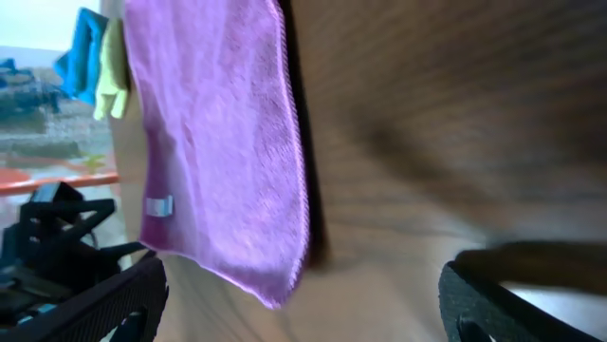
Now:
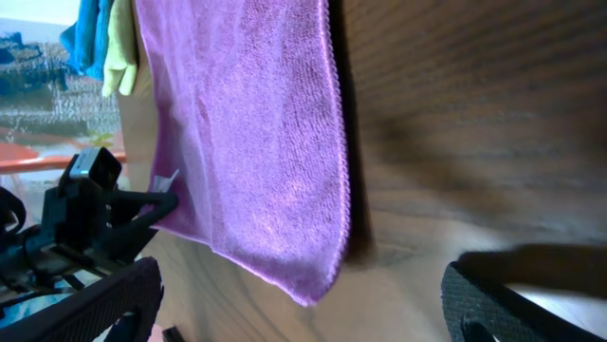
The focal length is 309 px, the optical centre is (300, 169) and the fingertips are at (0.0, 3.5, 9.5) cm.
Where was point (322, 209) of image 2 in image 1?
[288, 223]
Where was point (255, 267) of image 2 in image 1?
[236, 278]
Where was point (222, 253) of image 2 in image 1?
[209, 267]
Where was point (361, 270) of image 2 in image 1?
[322, 275]
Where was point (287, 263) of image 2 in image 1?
[263, 273]
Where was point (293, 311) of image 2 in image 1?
[271, 318]
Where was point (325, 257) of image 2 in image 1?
[292, 266]
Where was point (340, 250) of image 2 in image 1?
[301, 259]
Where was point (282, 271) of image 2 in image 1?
[257, 280]
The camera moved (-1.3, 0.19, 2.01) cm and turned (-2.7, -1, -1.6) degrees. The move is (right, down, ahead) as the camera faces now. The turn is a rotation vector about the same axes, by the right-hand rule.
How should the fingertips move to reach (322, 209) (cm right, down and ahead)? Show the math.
Match in image 1: (288, 223)
Lens distortion: small
Without the rotation = (288, 223) rotated by (2.7, 1, 1.6) degrees = (292, 208)
Parallax in x = 292 - 322 = -30 px
Pixels from centre = 292 - 300 = -8 px
Depth = (focal length * move right - pixels from centre * move ahead) / parallax = (309 * (-1.3) - (-8) * 2.01) / (-30) = (-401.7 - (-16.08)) / (-30) = -385.62 / (-30) = 12.9 cm
Right of the camera = (x - centre x) * depth / focal length = (322 - 300) * 12.9 / 309 = 0.9 cm
Down from the camera = (y - centre y) * depth / focal length = (209 - 169) * 12.9 / 309 = 1.7 cm
From the fingertips = (right, down, depth) - fingertips = (0.9, 1.7, 12.9) - (0.0, 3.5, 9.5) = (0.9, -1.8, 3.4) cm
Between the fingers? no
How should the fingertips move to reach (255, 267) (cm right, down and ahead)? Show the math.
Match in image 1: (236, 278)
Lens distortion: small
Without the rotation = (236, 278) rotated by (2.7, 1, 1.6) degrees = (240, 260)
Parallax in x = 240 - 255 = -15 px
Pixels from centre = 240 - 300 = -60 px
Depth = (focal length * move right - pixels from centre * move ahead) / parallax = (309 * (-1.3) - (-60) * 2.01) / (-15) = (-401.7 - (-120.6)) / (-15) = -281.1 / (-15) = 18.7 cm
Right of the camera = (x - centre x) * depth / focal length = (255 - 300) * 18.7 / 309 = -2.7 cm
Down from the camera = (y - centre y) * depth / focal length = (267 - 169) * 18.7 / 309 = 5.9 cm
From the fingertips = (right, down, depth) - fingertips = (-2.7, 5.9, 18.7) - (0.0, 3.5, 9.5) = (-2.7, 2.4, 9.2) cm
Between the fingers? no
